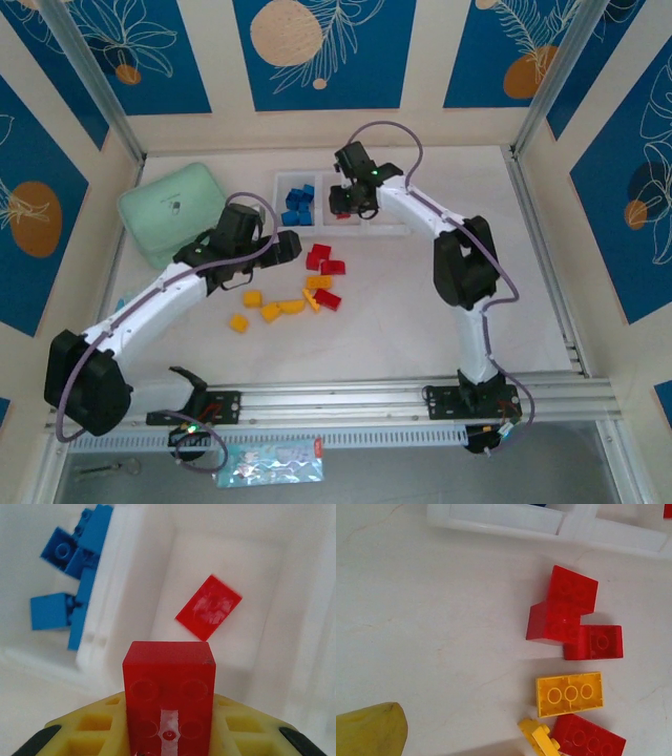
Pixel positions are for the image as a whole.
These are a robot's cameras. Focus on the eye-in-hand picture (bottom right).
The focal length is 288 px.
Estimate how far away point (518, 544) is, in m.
0.268
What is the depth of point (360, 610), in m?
0.206
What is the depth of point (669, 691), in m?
0.323
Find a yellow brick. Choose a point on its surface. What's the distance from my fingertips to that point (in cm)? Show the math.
Where the fingertips would meet: at (548, 717), depth ≈ 9.4 cm
Yellow brick: at (570, 694), depth ≈ 24.6 cm
Forward = object depth − fingertip depth = 24.6 − 9.4 = 15.2 cm
Right of the fingertips ≈ 2.2 cm
Down from the fingertips ≈ 3.7 cm
Straight-line distance = √(forward² + right² + down²) = √(15.2² + 2.2² + 3.7²) = 15.8 cm
